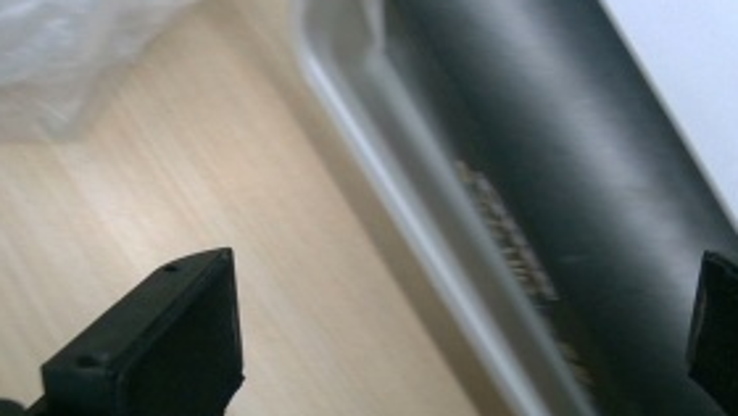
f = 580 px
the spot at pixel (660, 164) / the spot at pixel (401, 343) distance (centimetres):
10.2
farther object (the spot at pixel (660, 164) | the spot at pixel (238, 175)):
spot at pixel (238, 175)
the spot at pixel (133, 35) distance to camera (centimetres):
21.5
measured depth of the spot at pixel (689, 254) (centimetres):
13.9
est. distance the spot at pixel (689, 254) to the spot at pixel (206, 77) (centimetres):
16.7
